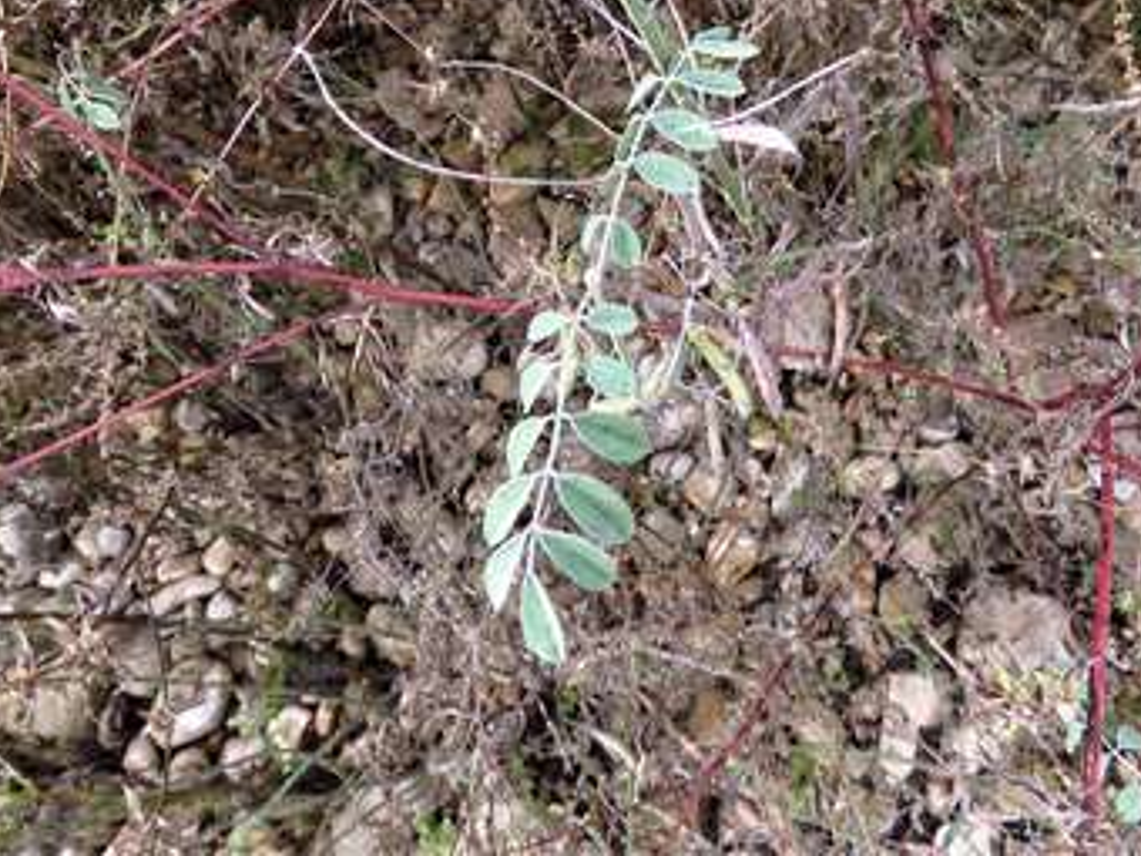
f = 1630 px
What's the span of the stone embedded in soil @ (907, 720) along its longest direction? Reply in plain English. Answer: close to 0.050 metres
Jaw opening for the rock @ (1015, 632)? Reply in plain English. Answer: Around 0.046 metres, I'd say.
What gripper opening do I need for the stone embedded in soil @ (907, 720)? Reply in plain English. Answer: That'd be about 0.025 metres.
